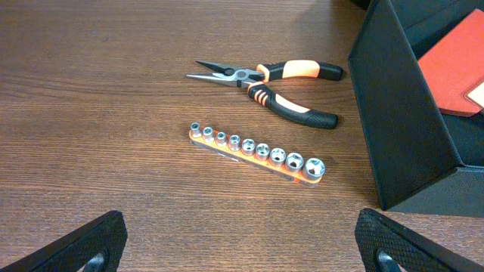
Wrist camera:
Question: If the robot must leave behind whichever item appears nearer the top of the photo, which of the pliers at x=232, y=75 or the orange socket rail at x=236, y=155 does it take?
A: the orange socket rail
B: the pliers
Answer: A: the orange socket rail

Question: Turn the image a quarter turn counterclockwise. Which of the pliers at x=232, y=75 or the orange socket rail at x=236, y=155 would then be further right?
A: the orange socket rail
B: the pliers
Answer: A: the orange socket rail

